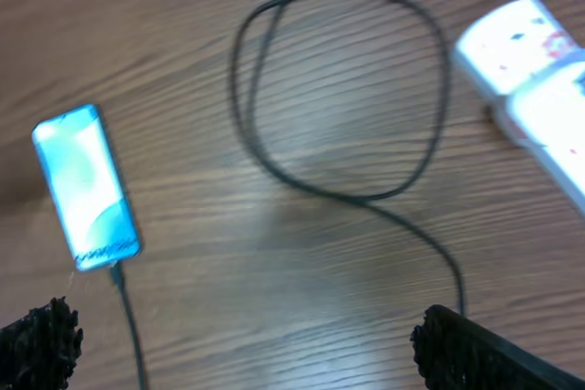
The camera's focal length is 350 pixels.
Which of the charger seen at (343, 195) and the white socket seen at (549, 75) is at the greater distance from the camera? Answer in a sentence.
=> The charger is deeper.
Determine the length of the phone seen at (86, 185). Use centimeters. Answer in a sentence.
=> It's 15.7 centimeters long.
